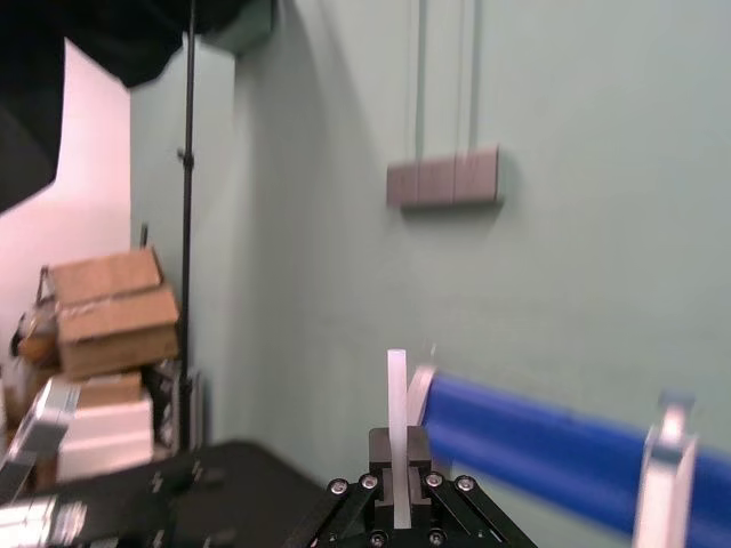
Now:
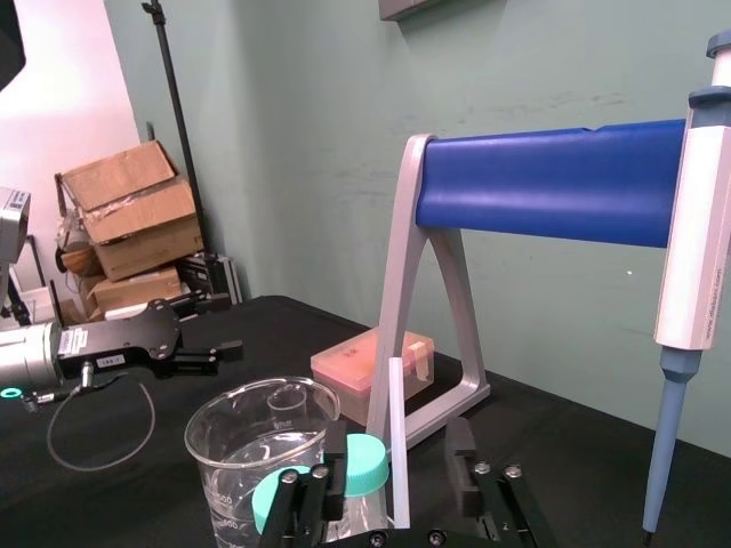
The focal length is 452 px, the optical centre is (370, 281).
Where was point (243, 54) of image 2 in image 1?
[254, 194]
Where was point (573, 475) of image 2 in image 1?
out of view
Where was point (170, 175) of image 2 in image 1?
[156, 281]
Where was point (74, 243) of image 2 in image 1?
[39, 334]
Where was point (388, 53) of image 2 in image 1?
[389, 231]
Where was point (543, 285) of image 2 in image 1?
hidden
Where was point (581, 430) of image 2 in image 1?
out of view
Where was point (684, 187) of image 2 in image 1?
[644, 510]
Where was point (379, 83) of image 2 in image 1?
[377, 253]
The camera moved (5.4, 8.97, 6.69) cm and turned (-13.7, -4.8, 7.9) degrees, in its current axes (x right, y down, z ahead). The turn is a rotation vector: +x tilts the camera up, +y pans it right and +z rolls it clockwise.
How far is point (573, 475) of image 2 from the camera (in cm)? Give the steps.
Match in image 1: out of view, so can't triangulate
Estimated depth ~ 36.2 cm
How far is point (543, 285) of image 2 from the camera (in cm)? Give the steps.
Match in image 1: hidden, so can't triangulate
Estimated depth ~ 75.2 cm
